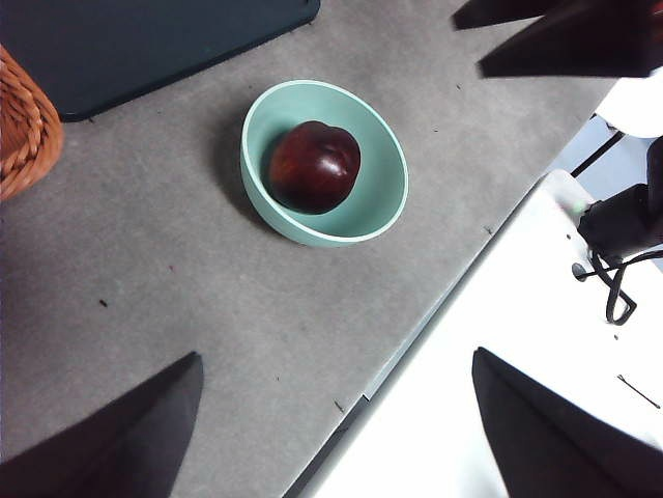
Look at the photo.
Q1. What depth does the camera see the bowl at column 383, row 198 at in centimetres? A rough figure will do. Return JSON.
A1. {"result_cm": 34}

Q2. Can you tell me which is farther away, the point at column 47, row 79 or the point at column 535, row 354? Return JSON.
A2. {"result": "point at column 535, row 354"}

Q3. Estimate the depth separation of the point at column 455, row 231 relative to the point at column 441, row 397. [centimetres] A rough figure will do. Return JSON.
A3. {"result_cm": 7}

